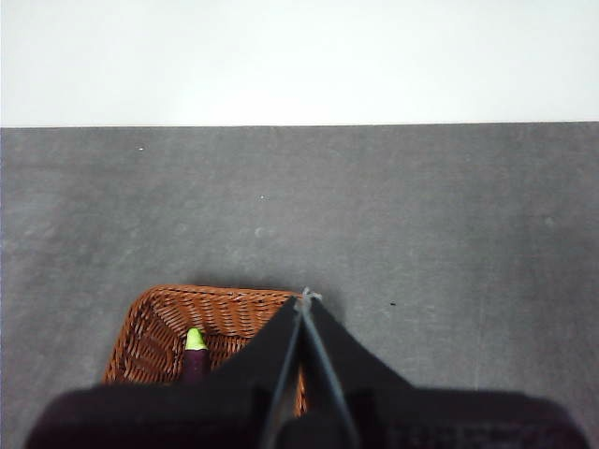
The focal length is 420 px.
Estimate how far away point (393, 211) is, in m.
0.532
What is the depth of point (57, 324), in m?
0.487
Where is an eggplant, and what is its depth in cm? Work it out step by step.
Location: (197, 355)
Opposite edges: (183, 355), (209, 359)
Span in the image = √((209 − 183)² + (359 − 355)²) = 26 px
Physical span ≈ 2.5 cm
Distance = focal length × physical span / span in the image = 420 × 2.5 / 26 = 40.4 cm
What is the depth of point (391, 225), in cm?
52.0
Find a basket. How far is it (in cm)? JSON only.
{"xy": [229, 315], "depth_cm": 43.1}
